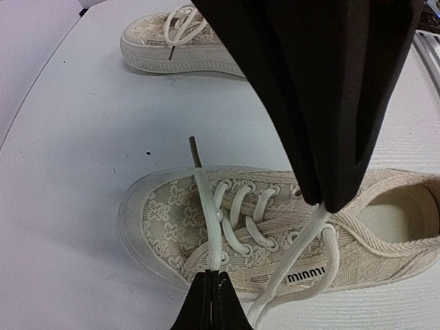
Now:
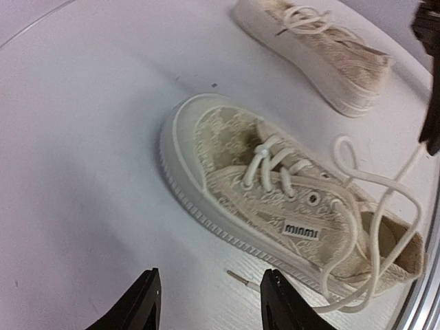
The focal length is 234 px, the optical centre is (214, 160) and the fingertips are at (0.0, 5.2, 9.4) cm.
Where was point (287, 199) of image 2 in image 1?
[270, 250]
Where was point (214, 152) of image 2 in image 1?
[176, 239]
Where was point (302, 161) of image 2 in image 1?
[264, 195]
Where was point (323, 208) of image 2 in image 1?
[313, 244]
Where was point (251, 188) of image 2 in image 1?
[228, 259]
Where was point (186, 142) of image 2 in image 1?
[144, 251]
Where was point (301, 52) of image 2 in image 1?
[205, 55]
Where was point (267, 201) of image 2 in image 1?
[253, 263]
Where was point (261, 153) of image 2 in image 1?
[216, 219]
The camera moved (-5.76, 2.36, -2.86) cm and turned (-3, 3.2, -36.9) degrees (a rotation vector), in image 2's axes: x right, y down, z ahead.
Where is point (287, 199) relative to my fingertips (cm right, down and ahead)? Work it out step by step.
Same point in image 1: (270, 250)
Lens distortion: small
With the camera's turn undone = (270, 250) rotated by (3, -3.2, 36.9) degrees = (197, 248)
Shift in x = 197 - 287 = -90 px
Pixels from centre = 197 - 214 = -17 px
Depth = (focal length · move right - pixels from centre · move ahead) / shift = (234 · (-5.76) - (-17) · (-2.86)) / (-90) = (-1347.84 - 48.62) / (-90) = -1396.46 / (-90) = 15.5 cm
Right of the camera ≈ 5.1 cm
Down from the camera ≈ 2.7 cm
From the fingertips = (right, down, depth) - fingertips = (5.1, 2.7, 15.5) - (0.0, 5.2, 9.4) = (5.1, -2.5, 6.1) cm
Between the fingers? no
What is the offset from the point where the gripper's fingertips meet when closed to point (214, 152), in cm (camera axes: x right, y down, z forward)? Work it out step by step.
Same point in image 1: (176, 239)
Lens distortion: small
With the camera's turn undone = (176, 239) rotated by (3, -3.2, 36.9) degrees = (128, 185)
Shift in x = 128 - 214 = -86 px
Pixels from centre = 128 - 214 = -86 px
Depth = (focal length · move right - pixels from centre · move ahead) / shift = (234 · (-5.76) - (-86) · (-2.86)) / (-86) = (-1347.84 - 245.96) / (-86) = -1593.8 / (-86) = 18.5 cm
Right of the camera = (x - centre x) · depth / focal length = (214 - 214) · 18.5 / 234 = 0.0 cm
Down from the camera = (y - centre y) · depth / focal length = (152 - 160) · 18.5 / 234 = -0.6 cm
From the fingertips = (right, down, depth) - fingertips = (0.0, -0.6, 18.5) - (0.0, 5.2, 9.4) = (0.0, -5.8, 9.1) cm
Between the fingers? no
